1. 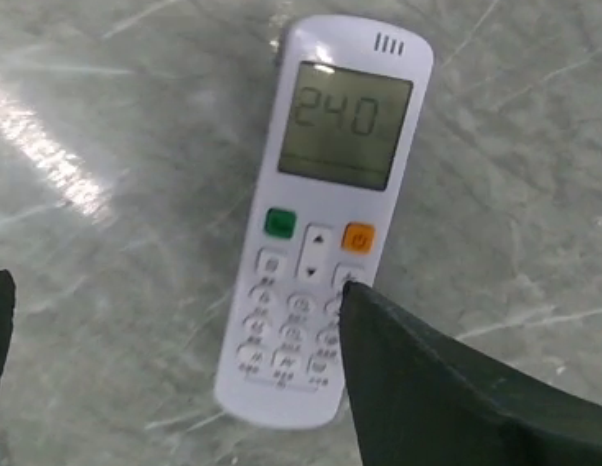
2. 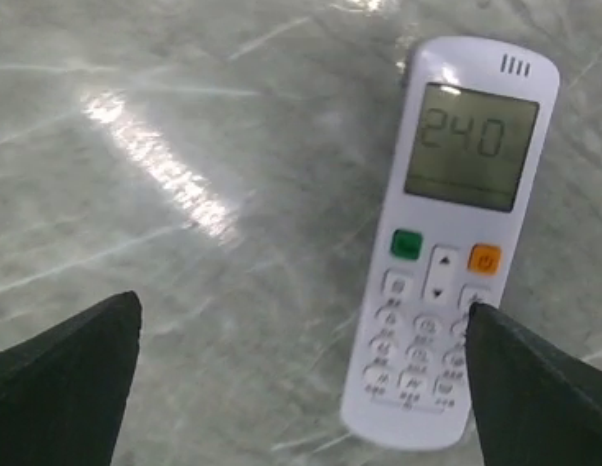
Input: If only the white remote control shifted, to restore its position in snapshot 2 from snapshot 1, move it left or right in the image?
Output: right
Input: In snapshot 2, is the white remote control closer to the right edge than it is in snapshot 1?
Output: yes
